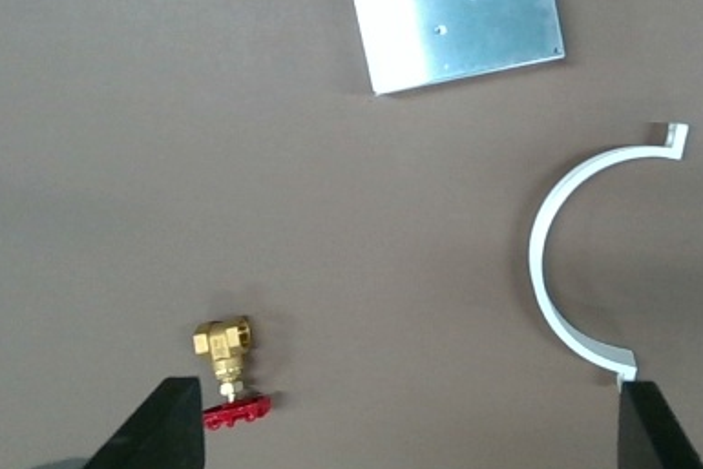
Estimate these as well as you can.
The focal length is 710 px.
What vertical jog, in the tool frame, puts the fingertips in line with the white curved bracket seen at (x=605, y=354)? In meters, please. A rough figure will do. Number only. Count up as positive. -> -0.12
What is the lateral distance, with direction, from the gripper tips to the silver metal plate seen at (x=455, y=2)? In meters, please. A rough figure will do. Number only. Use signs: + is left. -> -0.01
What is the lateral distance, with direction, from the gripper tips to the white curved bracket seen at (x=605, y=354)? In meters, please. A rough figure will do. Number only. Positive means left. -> -0.12
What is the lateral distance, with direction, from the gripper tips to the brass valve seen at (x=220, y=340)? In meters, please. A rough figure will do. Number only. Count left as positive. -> +0.16
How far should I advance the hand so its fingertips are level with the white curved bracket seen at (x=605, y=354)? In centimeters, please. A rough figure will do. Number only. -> 34
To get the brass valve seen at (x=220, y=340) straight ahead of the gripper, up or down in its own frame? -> down
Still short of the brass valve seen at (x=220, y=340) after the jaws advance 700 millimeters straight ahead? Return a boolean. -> False
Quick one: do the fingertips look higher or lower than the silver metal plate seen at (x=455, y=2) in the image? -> Lower
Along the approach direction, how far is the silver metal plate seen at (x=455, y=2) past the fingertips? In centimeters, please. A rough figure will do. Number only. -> 32
